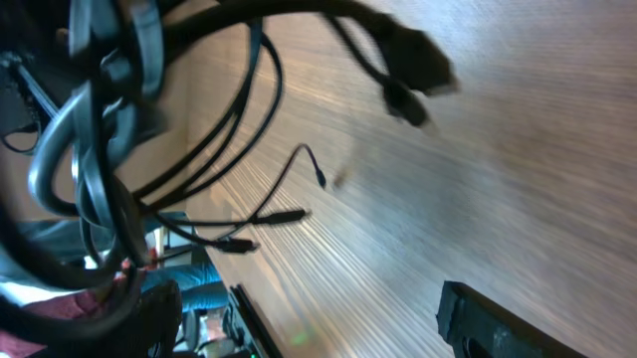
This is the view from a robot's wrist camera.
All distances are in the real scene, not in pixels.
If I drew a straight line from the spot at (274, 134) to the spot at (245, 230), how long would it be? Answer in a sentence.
As the crow flies, the spot at (274, 134) to the spot at (245, 230) is 18.9 centimeters.
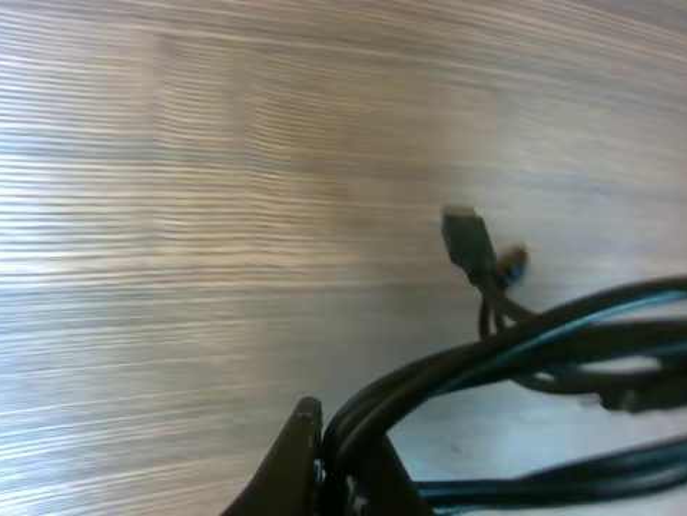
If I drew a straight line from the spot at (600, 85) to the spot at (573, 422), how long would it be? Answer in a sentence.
As the crow flies, the spot at (600, 85) to the spot at (573, 422) is 20.6 centimeters.
